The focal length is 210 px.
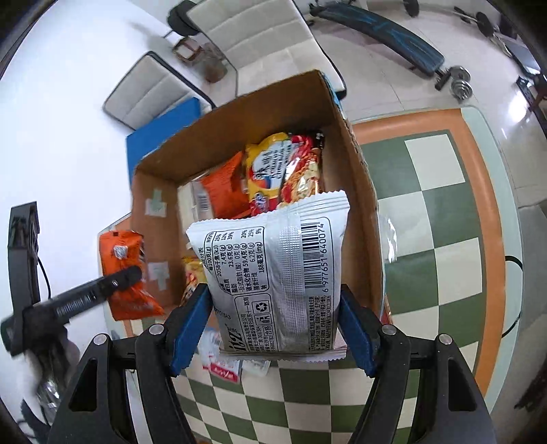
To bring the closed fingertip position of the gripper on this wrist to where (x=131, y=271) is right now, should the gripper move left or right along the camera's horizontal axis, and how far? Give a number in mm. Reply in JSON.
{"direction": "left", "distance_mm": 132}

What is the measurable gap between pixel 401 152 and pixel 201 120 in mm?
262

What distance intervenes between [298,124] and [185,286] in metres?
0.33

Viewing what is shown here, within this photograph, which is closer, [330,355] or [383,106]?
[330,355]

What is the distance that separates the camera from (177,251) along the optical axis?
1.150 feet

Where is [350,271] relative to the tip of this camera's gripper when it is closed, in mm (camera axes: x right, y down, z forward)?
(89, 10, 101)

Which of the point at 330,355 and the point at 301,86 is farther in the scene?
the point at 301,86

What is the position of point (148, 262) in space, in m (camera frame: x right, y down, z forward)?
(-0.199, 0.051, 0.293)

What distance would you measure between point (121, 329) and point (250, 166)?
0.64 m

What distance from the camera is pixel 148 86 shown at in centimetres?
56.9

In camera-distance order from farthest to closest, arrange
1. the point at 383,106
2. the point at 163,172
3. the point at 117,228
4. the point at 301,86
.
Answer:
the point at 383,106
the point at 117,228
the point at 163,172
the point at 301,86

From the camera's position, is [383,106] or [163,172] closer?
[163,172]

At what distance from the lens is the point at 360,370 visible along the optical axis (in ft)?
0.71

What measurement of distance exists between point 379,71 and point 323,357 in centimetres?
135.6

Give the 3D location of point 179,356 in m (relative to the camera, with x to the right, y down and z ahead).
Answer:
(-0.036, 0.049, 0.066)

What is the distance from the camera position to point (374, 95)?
0.84 meters

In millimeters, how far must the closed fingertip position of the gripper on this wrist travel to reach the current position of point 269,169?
160

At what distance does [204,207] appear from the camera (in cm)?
30.7

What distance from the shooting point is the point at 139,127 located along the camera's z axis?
0.74m

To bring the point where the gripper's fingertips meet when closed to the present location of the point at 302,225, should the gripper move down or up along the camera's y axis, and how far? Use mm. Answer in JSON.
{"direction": "up", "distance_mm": 39}

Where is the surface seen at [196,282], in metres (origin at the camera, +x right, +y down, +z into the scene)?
(-0.110, 0.074, 0.284)

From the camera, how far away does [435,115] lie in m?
0.20

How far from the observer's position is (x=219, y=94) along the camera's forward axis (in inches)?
48.57

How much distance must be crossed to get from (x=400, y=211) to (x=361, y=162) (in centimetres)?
11.8

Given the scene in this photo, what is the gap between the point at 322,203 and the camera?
0.10 metres

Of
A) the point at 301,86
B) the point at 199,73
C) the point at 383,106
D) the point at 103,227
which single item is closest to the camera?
the point at 301,86

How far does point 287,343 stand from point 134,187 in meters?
0.32
